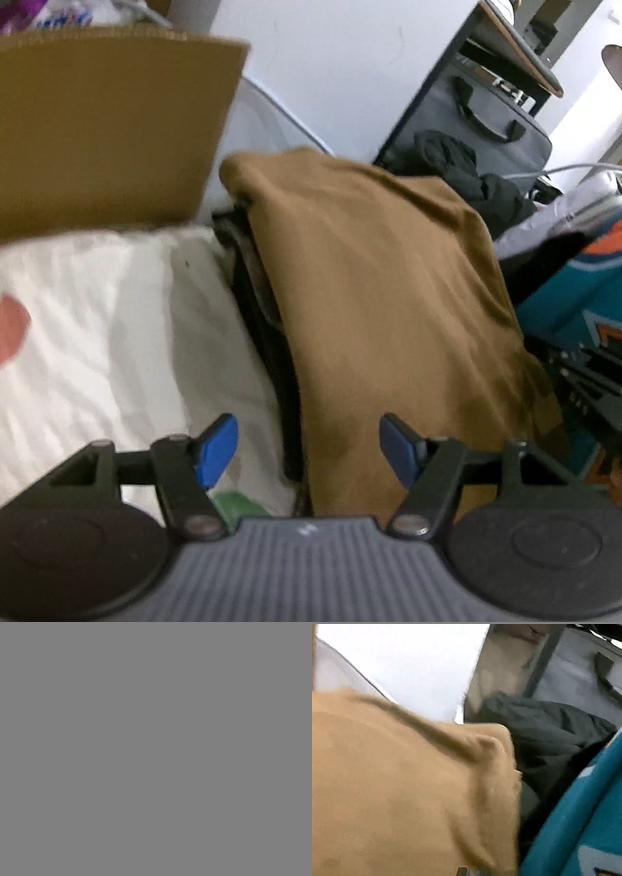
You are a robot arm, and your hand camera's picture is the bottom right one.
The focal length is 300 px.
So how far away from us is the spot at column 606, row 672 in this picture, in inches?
20.6
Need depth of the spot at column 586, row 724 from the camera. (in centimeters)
48.3
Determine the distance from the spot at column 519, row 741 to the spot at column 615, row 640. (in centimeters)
51.8
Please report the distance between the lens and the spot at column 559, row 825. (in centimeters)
14.6
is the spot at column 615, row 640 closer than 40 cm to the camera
Nope
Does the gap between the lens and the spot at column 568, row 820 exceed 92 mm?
Yep
